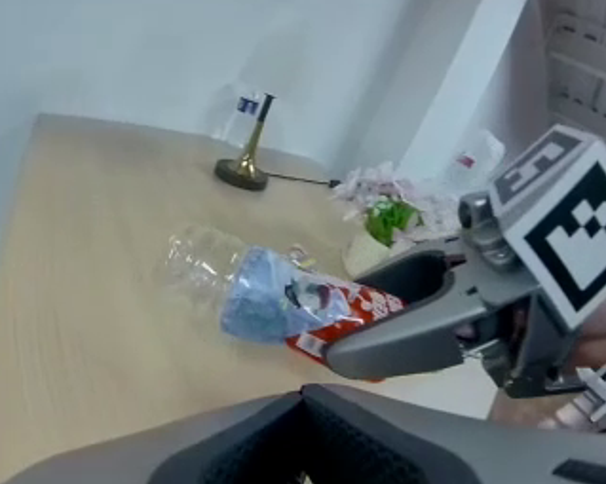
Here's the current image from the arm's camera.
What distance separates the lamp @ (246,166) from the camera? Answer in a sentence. The camera sees the lamp @ (246,166) at a depth of 0.638 metres.
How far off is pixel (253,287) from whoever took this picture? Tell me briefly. The picture puts pixel (253,287) at a depth of 0.158 metres.
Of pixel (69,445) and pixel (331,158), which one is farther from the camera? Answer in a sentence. Comparing pixel (69,445) and pixel (331,158), the more distant object is pixel (331,158).
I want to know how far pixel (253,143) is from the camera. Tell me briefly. The distance from the camera to pixel (253,143) is 0.626 metres.
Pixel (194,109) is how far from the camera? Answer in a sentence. Relative to the camera, pixel (194,109) sits at a depth of 0.810 metres.
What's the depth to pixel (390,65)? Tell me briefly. The depth of pixel (390,65) is 1.169 metres.
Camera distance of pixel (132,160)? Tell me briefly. The z-distance from the camera to pixel (132,160) is 0.516 metres.
